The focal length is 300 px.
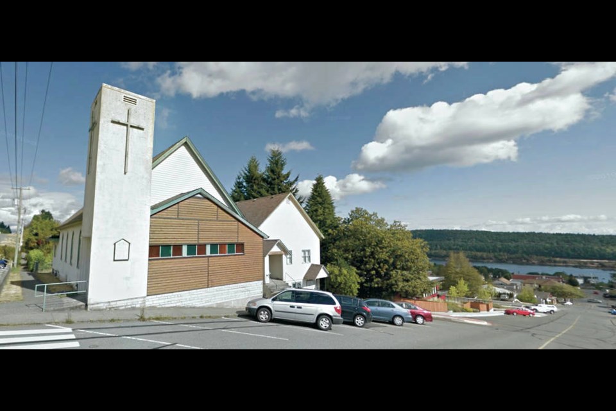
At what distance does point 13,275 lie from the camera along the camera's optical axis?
75.8 feet

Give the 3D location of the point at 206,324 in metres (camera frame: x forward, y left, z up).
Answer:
(11.38, 3.91, -4.58)

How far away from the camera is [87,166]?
1417 centimetres

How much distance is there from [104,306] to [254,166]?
1402 inches

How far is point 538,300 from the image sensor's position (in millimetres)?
76250

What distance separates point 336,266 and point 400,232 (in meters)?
7.86

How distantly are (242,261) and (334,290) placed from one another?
45.8ft

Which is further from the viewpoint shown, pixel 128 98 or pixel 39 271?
pixel 39 271

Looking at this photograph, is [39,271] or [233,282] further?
[39,271]

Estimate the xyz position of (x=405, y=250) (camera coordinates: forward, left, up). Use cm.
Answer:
(3069, -1015, -462)

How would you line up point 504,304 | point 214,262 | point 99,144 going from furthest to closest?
point 504,304 → point 214,262 → point 99,144

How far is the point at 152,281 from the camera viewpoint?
14.1m

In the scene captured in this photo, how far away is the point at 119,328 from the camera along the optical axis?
979 cm

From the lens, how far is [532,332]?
21.2 m

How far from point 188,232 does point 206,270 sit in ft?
7.89

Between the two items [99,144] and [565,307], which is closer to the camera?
[99,144]

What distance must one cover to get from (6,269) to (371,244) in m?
34.5

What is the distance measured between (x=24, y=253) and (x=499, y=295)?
326 feet

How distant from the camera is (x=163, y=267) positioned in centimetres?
1467

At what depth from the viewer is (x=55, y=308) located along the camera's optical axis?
11.7m

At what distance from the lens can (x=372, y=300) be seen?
736 inches

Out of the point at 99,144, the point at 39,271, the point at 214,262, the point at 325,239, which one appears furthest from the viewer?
the point at 325,239

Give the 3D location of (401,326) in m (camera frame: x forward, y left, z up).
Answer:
(17.28, -5.45, -7.06)
